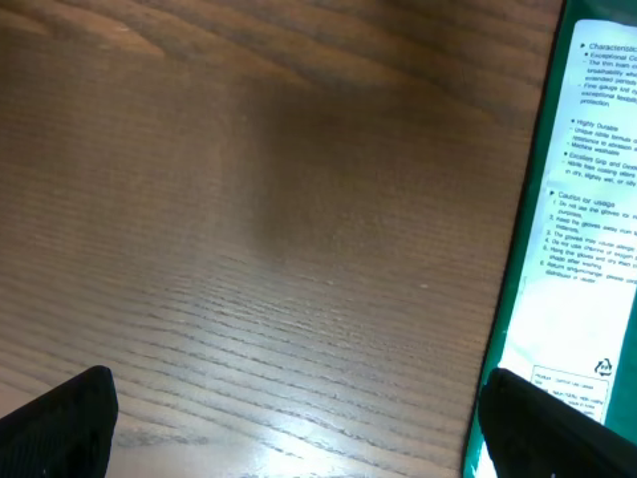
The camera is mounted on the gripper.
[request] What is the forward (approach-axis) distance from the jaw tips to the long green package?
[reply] It's 3.3 in.
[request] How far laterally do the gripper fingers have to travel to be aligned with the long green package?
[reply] Around 5.5 in to the right.
